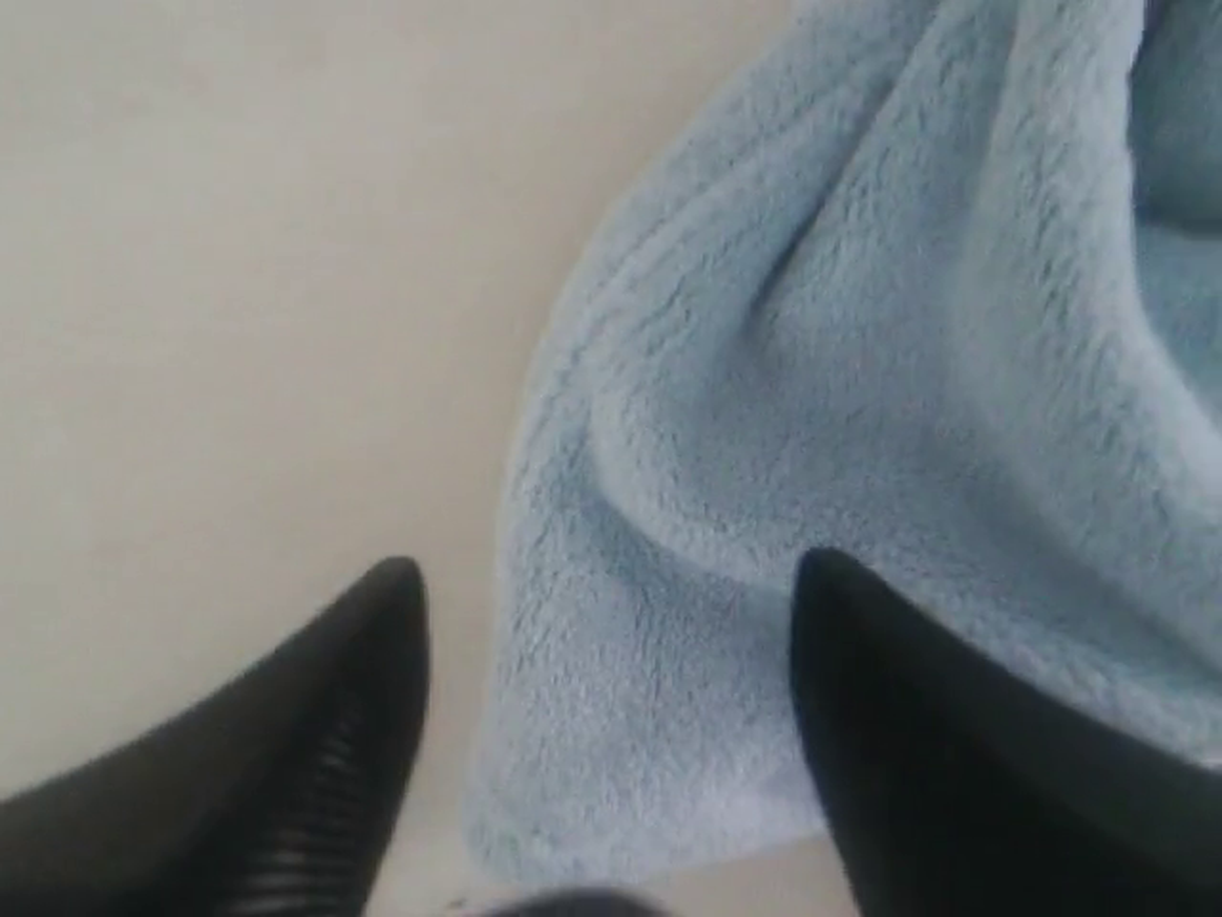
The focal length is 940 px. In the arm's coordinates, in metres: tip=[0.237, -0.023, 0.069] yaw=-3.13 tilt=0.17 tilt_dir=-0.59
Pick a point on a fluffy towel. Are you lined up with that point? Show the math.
Fluffy towel: pixel (898, 319)
Spot straight below the gripper: (659, 507)
Offset right in the image ≈ 0.040 m
Offset up in the image ≈ 0.036 m
Image right, in the arm's axes = (cos(yaw), sin(yaw)) = (cos(-3.13), sin(-3.13)) = (-1.000, -0.012)
Image up, in the arm's axes = (-sin(yaw), cos(yaw)) = (0.012, -1.000)
Move = offset right × image right + offset up × image up = 0.040 × (-1.000, -0.012) + 0.036 × (0.012, -1.000) = (-0.040, -0.036) m
Goal = tip + move = (0.237, -0.023) + (-0.040, -0.036) = (0.197, -0.059) m
Distance to move = √((-0.040)² + (-0.036)²) = 0.054 m
Lined up (within 0.02 m)? 0.054 ≥ 0.02, so no
